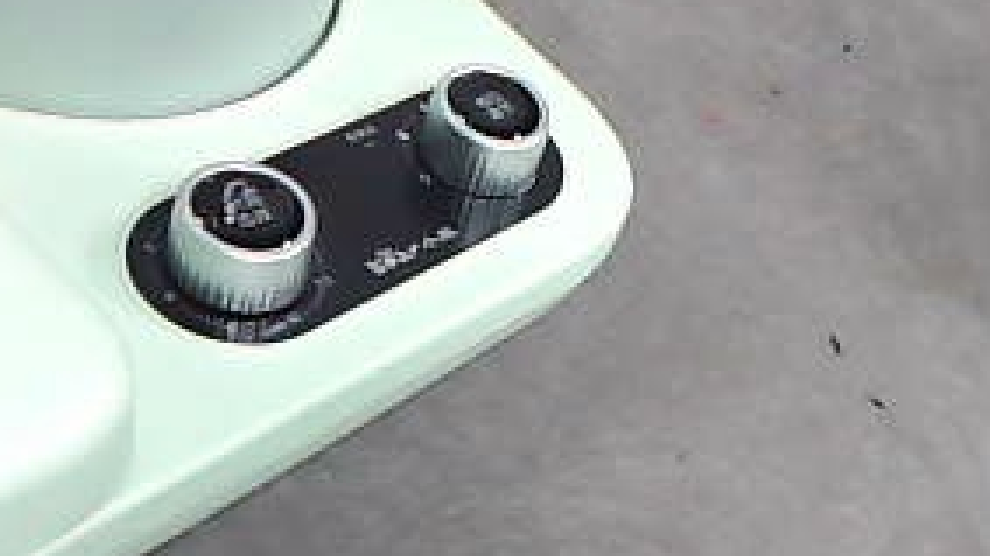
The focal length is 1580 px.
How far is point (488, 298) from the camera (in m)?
0.422
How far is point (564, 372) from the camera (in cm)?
49.2
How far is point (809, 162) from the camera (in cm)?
59.7
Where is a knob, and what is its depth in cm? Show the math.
Location: (246, 222)
Opposite edges: (243, 166), (243, 312)
Apparent span = 312 - 166 = 146 px
Real span ~ 3.7 cm
Depth = focal length * real span / apparent span = 1580 * 3.7 / 146 = 40.0 cm
